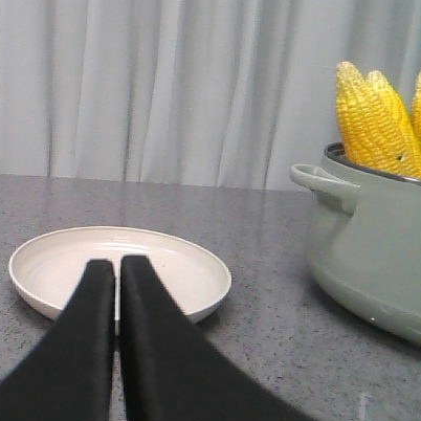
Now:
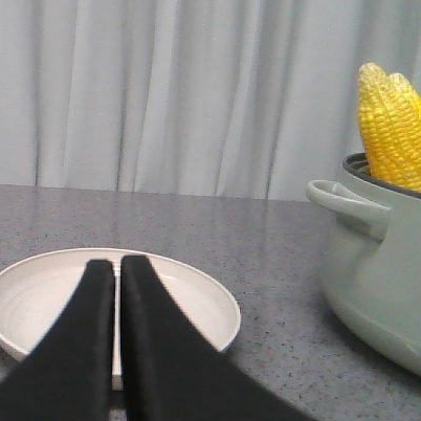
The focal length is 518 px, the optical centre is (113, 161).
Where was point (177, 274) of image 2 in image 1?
[177, 249]
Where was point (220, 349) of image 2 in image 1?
[211, 304]
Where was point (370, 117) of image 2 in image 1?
[344, 109]
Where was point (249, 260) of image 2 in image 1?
[244, 240]
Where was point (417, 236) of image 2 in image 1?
[381, 208]
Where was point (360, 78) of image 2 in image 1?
[336, 74]
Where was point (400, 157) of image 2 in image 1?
[370, 143]
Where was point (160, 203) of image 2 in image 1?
[164, 192]
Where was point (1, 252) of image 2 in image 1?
[20, 232]
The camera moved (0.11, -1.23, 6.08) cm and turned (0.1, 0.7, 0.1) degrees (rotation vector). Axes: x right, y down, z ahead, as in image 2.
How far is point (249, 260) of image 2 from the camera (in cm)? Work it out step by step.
Same point in image 1: (244, 240)
Lens distortion: small
With the camera's turn undone = (244, 240) rotated by (-0.1, -0.7, -0.1) degrees = (237, 240)
Disparity in y = 240 − 260 = -20 px
Pixels from centre = 240 − 161 = 79 px
Depth = (focal length × move down − pixels from centre × move ahead) / disparity = (518 × (-1.23) − 79 × 6.08) / (-20) = (-637.14 − 480.32) / (-20) = -1117.46 / (-20) = 55.9 cm
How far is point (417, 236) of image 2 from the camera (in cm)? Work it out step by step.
Same point in image 1: (381, 208)
Lens distortion: small
With the camera's turn undone = (381, 208) rotated by (-0.1, -0.7, -0.1) degrees = (373, 208)
Disparity in x = 373 − 417 = -44 px
Pixels from centre = 373 − 113 = 260 px
Depth = (focal length × move right − pixels from centre × move ahead) / disparity = (518 × 0.11 − 260 × 6.08) / (-44) = (56.98 − 1580.8) / (-44) = -1523.82 / (-44) = 34.6 cm
